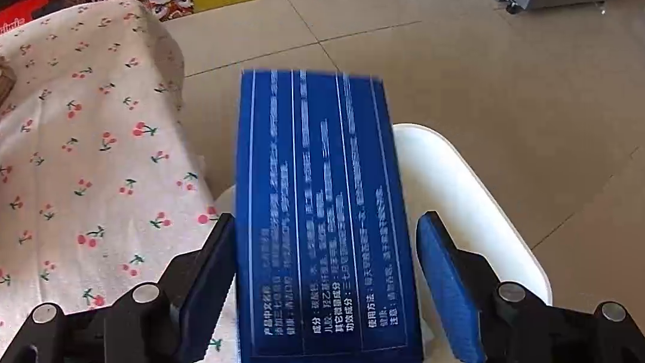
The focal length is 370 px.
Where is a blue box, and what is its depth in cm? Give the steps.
Pixel: (326, 231)
Edge pixels: (236, 248), (409, 238)
Size in the image = sqrt((409 - 236)**2 + (248 - 238)**2) = 173 px
True size ~ 5.0 cm
Distance from the camera = focal length * true size / size in the image = 370 * 5.0 / 173 = 10.7 cm
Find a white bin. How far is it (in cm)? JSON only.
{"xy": [479, 207], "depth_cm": 29.6}
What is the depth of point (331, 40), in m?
0.810
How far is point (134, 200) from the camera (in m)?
0.205
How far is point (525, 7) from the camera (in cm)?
95.8
